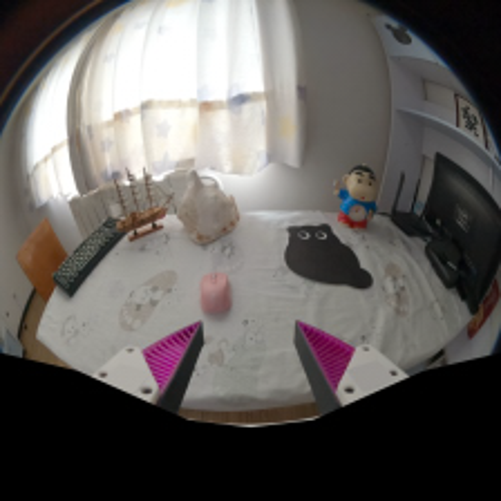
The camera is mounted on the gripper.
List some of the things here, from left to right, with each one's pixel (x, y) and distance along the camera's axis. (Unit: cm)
1. wooden model ship: [139, 222], 55.0 cm
2. white conch shell: [206, 213], 53.0 cm
3. pink computer mouse: [215, 296], 38.2 cm
4. black cat mouse pad: [314, 251], 53.5 cm
5. cartoon boy figurine: [358, 197], 54.5 cm

